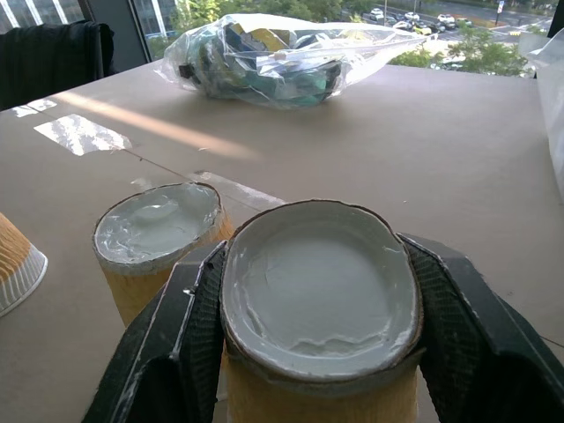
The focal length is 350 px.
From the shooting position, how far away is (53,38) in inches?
33.27

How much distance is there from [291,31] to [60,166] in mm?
316

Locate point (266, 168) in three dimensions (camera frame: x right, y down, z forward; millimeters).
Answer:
(-10, -39, 329)

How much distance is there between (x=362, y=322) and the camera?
0.077 metres

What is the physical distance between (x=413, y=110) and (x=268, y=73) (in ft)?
0.579

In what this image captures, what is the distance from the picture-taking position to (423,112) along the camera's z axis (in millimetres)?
388

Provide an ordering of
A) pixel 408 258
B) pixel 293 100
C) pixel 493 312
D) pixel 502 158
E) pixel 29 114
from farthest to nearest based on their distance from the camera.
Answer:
pixel 29 114
pixel 293 100
pixel 502 158
pixel 408 258
pixel 493 312

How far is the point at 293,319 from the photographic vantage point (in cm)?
8.0

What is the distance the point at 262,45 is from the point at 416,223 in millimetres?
301

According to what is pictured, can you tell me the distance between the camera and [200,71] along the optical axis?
463 mm

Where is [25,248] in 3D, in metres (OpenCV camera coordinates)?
(-0.169, 0.026, 0.233)

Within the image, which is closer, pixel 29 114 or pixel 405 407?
pixel 405 407

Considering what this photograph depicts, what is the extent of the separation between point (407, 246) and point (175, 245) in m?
0.082

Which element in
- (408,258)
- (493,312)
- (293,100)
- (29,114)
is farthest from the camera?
(29,114)

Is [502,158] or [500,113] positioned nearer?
[502,158]

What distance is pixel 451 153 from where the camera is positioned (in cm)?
31.0

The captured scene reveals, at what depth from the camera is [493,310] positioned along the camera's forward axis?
0.204 feet

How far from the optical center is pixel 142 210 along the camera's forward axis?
148 millimetres

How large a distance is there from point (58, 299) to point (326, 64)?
33.1 centimetres

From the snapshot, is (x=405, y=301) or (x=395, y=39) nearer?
(x=405, y=301)

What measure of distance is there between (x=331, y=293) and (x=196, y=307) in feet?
0.105

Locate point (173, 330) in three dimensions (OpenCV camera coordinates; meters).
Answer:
(-0.019, 0.022, 0.063)

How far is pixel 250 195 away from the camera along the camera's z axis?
0.969ft
